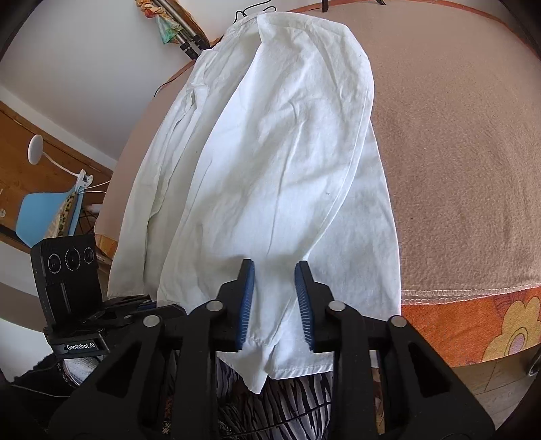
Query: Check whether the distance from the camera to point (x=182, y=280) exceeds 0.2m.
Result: Nope.
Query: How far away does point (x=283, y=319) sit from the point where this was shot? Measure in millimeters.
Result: Somewhere near 118mm.
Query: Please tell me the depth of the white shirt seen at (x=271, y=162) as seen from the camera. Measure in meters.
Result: The white shirt seen at (x=271, y=162) sits about 0.153m away.
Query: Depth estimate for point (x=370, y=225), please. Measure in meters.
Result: 0.114m from the camera.
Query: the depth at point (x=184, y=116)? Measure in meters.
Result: Around 0.265m.
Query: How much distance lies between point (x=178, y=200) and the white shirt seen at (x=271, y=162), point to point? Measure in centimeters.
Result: They're about 11.8cm apart.
